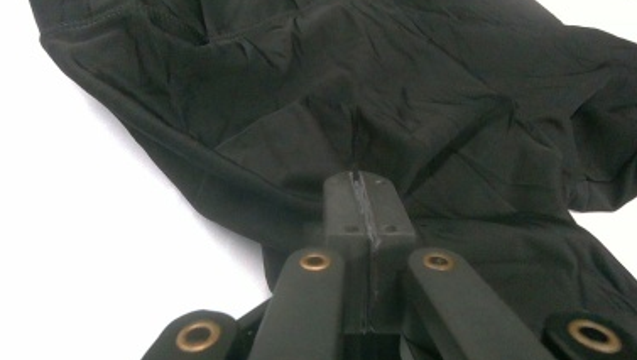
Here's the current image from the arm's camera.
Estimate depth: the spot at pixel (504, 185). Round it.
Answer: 20 cm
Which is at a greater distance from the camera, the spot at pixel (51, 188) or the spot at pixel (298, 31)?
Answer: The spot at pixel (298, 31)
Give the depth of the spot at pixel (108, 223) relative to the camera. Round it.
Answer: 14 cm
Identify whichever of the spot at pixel (49, 117) and the spot at pixel (115, 289) lies farther from the camera.
Answer: The spot at pixel (49, 117)
